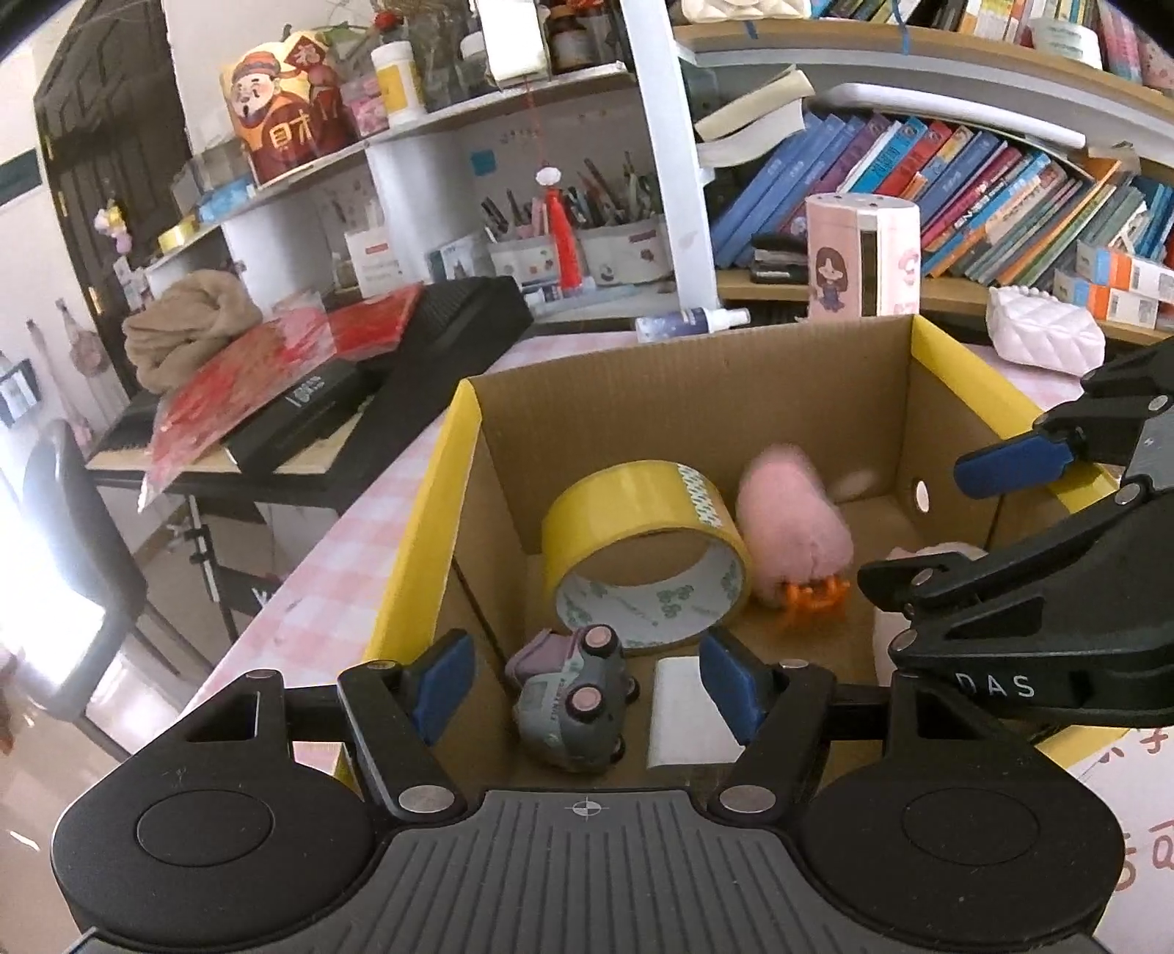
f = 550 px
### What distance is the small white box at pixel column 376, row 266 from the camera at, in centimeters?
73.6 cm.

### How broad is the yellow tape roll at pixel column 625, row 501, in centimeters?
Approximately 8.0 cm.

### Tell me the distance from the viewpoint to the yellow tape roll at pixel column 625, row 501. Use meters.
It's roughly 0.217 m from the lens.

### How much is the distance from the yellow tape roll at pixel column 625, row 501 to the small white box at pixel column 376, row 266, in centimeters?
Just about 71.9 cm.

